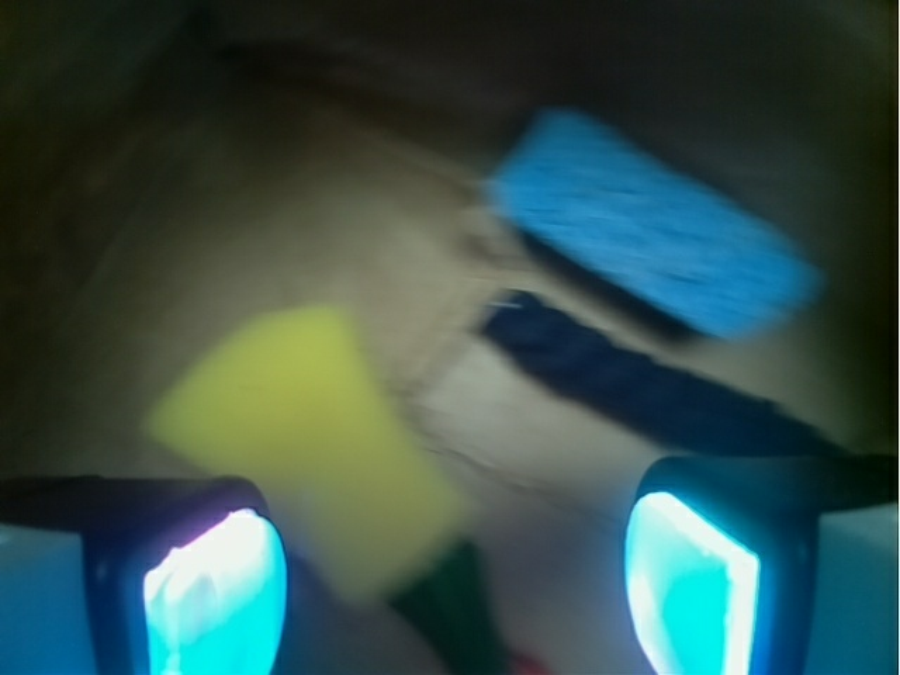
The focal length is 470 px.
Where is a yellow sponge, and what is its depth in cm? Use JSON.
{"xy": [283, 408], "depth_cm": 8.4}
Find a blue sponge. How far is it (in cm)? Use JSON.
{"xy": [629, 218], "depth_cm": 9.9}
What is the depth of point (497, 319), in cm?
11.1
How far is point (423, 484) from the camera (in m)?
0.08
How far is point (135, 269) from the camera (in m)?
0.12
